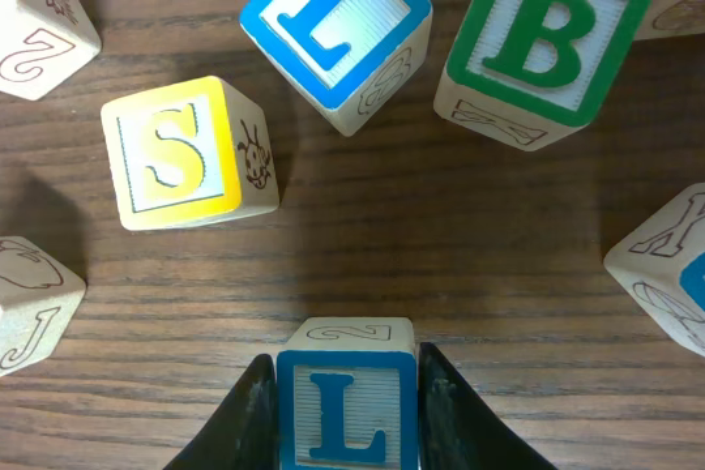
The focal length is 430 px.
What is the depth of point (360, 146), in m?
0.117
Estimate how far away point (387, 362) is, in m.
0.084
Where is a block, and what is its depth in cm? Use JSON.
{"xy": [187, 137], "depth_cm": 9.3}
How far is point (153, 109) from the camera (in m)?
0.094
